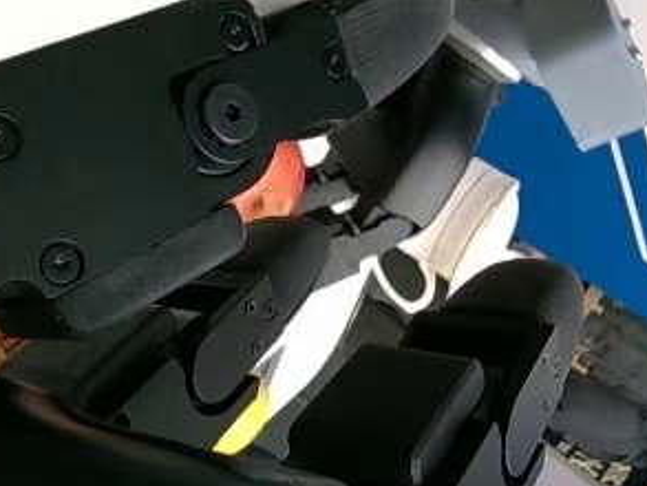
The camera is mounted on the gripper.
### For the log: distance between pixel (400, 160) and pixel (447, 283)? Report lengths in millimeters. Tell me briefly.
approx 212 millimetres

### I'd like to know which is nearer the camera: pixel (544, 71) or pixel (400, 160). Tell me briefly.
I'd say pixel (544, 71).

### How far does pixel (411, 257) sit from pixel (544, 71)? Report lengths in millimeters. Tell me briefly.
The distance is about 314 millimetres.

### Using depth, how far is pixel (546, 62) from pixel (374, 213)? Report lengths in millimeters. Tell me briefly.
They're about 124 millimetres apart.

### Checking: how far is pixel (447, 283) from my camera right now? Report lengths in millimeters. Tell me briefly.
I'd estimate 591 millimetres.

